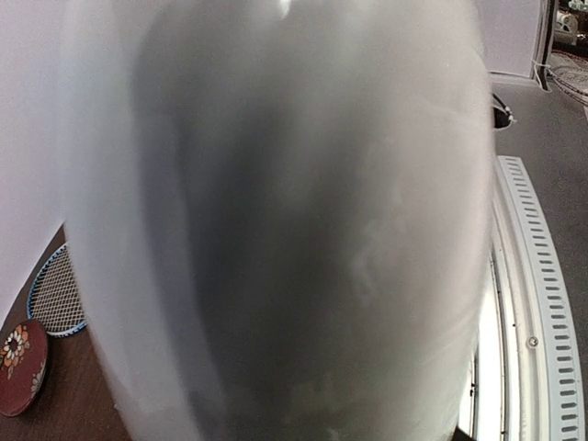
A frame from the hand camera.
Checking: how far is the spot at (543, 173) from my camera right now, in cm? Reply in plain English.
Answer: In this image, the depth of the spot at (543, 173) is roughly 34.5 cm.
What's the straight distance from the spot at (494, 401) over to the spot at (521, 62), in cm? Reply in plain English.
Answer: Measured in 3D, the distance from the spot at (494, 401) to the spot at (521, 62) is 70.6 cm.
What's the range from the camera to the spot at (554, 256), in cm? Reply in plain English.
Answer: From the lens, the spot at (554, 256) is about 26.6 cm away.
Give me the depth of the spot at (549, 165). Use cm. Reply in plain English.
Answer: The depth of the spot at (549, 165) is 35.0 cm.
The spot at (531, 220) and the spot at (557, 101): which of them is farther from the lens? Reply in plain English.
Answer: Of the spot at (531, 220) and the spot at (557, 101), the more remote from the camera is the spot at (557, 101).
